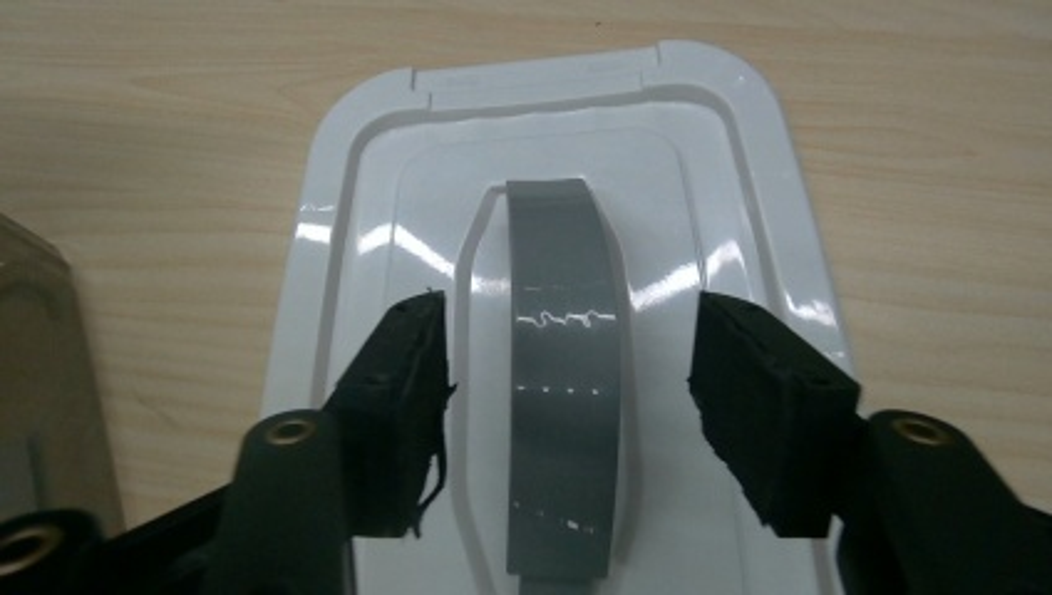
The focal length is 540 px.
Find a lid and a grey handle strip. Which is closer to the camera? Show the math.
Lid: at (373, 159), depth: about 20.0 cm
Grey handle strip: at (561, 271), depth: about 13.2 cm
Comparison: 13.2 < 20.0
Answer: grey handle strip
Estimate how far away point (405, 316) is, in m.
0.092
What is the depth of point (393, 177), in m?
0.196
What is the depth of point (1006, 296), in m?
0.160
